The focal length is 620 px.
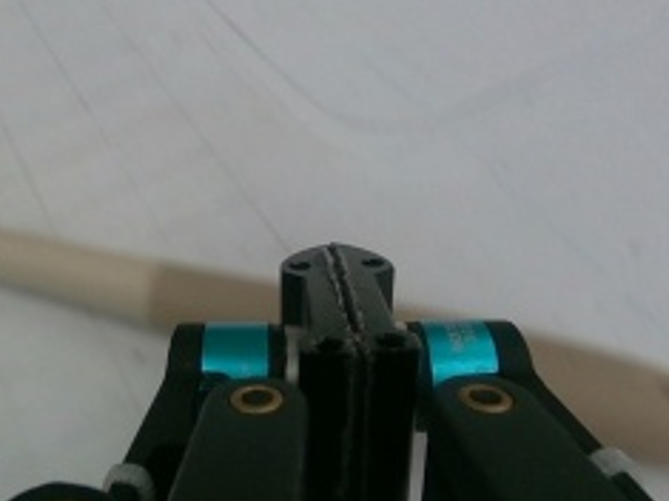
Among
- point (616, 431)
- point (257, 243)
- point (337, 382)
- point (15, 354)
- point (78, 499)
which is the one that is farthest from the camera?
point (257, 243)

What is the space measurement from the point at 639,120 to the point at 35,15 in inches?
7.40

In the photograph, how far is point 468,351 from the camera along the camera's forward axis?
80 millimetres

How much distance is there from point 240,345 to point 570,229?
0.324 ft

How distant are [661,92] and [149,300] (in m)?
0.15

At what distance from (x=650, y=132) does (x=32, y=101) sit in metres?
0.17

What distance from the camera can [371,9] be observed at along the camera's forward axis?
0.665 ft

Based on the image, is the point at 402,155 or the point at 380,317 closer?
the point at 380,317

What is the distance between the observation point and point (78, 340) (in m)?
0.13

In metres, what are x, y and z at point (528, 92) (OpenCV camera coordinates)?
(0.053, -0.043, 0.179)

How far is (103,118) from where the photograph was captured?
0.561ft

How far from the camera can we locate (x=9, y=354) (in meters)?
0.12

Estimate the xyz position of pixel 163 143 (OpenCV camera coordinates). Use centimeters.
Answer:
(-4.7, -2.9, 16.5)

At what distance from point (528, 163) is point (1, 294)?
132mm

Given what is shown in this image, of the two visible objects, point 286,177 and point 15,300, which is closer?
point 15,300

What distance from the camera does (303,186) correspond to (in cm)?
15.7

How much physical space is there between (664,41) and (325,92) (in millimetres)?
99

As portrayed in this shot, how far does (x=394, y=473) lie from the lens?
7.8 cm

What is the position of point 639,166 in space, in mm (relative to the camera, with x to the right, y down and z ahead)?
(75, -21, 163)

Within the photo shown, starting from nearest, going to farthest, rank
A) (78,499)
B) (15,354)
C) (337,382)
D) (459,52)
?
(78,499)
(337,382)
(15,354)
(459,52)

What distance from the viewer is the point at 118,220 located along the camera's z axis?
0.15 meters

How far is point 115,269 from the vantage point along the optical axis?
0.456ft

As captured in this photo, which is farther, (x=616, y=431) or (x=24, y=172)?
(x=24, y=172)
